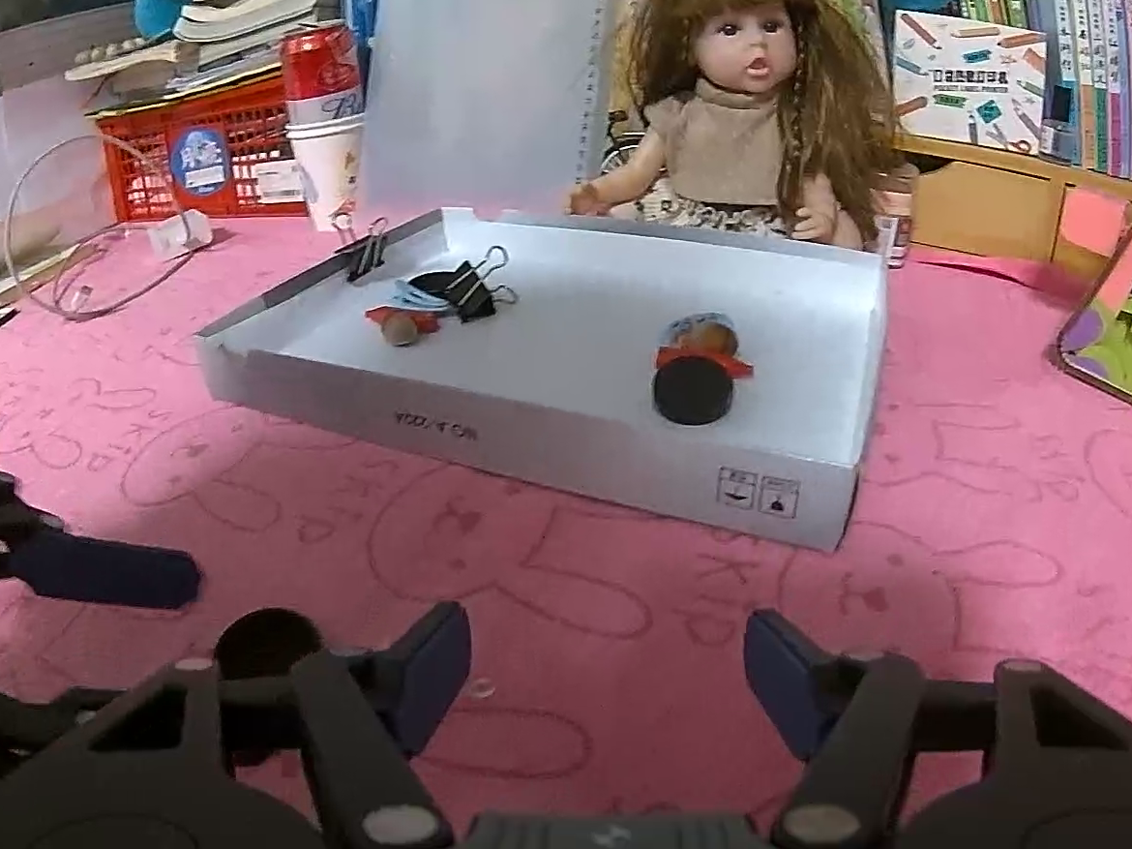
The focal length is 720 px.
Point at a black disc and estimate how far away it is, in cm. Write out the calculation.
Position in the image: (695, 389)
Edge pixels: (653, 391), (732, 391)
Size in the image = 732 - 653 = 79 px
Real size ≈ 3.4 cm
Distance from the camera = focal length × real size / size in the image = 720 × 3.4 / 79 = 31.0 cm
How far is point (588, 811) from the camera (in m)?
0.156
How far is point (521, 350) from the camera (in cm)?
35.5
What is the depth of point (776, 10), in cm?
38.6
